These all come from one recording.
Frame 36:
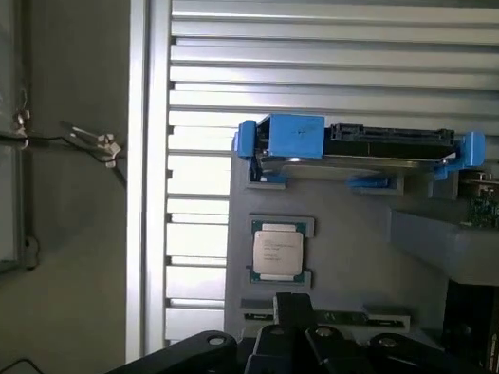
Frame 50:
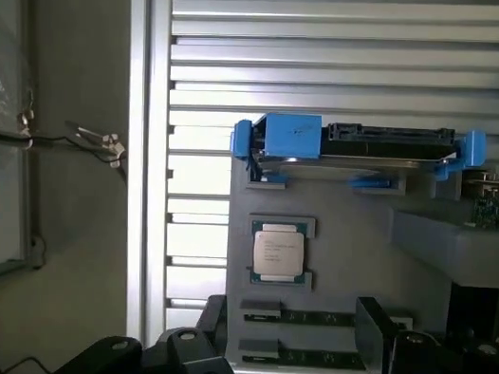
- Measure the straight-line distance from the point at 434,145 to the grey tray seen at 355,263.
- Around 17.3 cm
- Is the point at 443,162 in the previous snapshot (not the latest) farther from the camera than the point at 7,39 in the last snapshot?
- No
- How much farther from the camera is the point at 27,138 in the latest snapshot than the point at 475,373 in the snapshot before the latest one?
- 43.0 cm
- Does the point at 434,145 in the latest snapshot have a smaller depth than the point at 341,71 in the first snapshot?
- Yes
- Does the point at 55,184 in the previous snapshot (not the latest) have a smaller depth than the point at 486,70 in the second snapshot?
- No
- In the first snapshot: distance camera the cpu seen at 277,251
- Around 31.8 cm
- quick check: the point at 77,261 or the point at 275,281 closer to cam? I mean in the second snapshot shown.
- The point at 275,281
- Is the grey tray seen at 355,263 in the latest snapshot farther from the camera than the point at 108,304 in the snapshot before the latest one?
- No
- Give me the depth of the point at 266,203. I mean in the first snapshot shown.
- Around 33.2 cm
